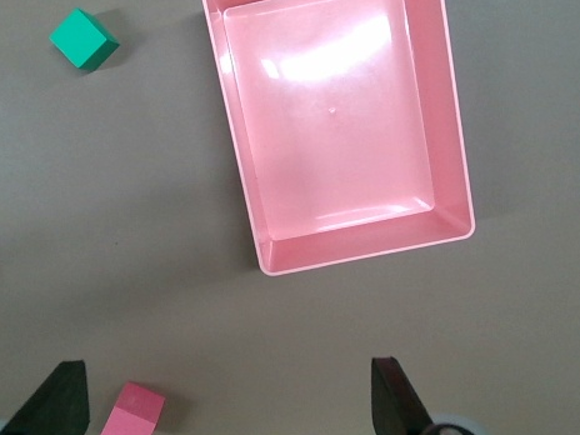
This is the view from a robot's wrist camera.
- Bucketing x into two bins where bin 0 is the left half, which does the green cube located at (81,38) fall in, column 1 or column 0?
- Column 0
- If arms enter from the left and right edges of the photo and the nearer arm always does the grasp, should the left arm take the green cube located at (81,38)?
- Yes
